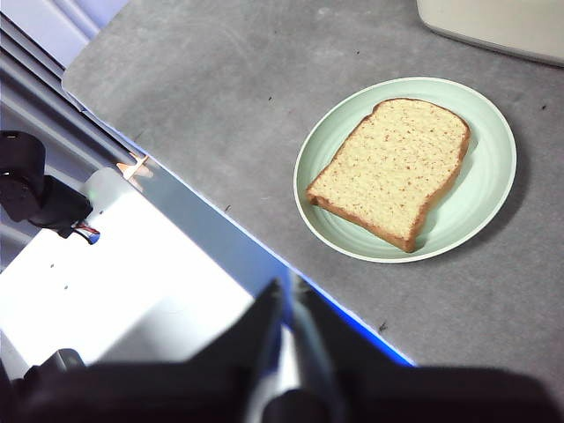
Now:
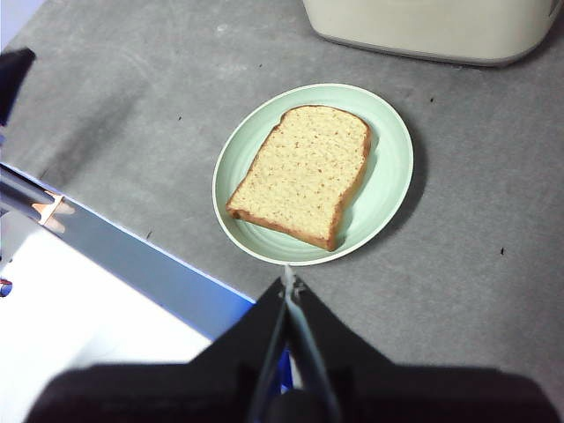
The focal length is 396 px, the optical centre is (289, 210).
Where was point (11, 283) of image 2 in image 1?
[98, 233]
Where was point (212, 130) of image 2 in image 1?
[300, 114]
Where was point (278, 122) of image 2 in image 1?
[369, 113]
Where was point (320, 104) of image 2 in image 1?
[418, 98]
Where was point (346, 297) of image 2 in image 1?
[418, 302]
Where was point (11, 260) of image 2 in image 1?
[101, 212]
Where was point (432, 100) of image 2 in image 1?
[544, 107]
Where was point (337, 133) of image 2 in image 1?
[432, 131]
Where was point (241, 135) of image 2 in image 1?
[329, 121]
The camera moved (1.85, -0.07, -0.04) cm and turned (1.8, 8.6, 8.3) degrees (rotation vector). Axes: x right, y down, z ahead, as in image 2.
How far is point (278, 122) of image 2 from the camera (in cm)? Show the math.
In image 1: (369, 113)
Lens distortion: small
Without the rotation = (369, 113) rotated by (-1.8, -8.6, -8.3) degrees = (295, 121)
Shift in x = 295 - 278 = 17 px
Pixels from centre = 295 - 289 = 6 px
Depth = (focal length * move right - pixels from centre * move ahead) / shift = (396 * 1.85 - 6 * (-0.04)) / 17 = (732.6 - (-0.24)) / 17 = 732.84 / 17 = 43.1 cm
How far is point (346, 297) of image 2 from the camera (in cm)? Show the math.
In image 1: (418, 302)
Lens distortion: small
Without the rotation = (418, 302) rotated by (-1.8, -8.6, -8.3) degrees = (368, 297)
Shift in x = 368 - 346 = 22 px
Pixels from centre = 368 - 289 = 79 px
Depth = (focal length * move right - pixels from centre * move ahead) / shift = (396 * 1.85 - 79 * (-0.04)) / 22 = (732.6 - (-3.16)) / 22 = 735.76 / 22 = 33.4 cm
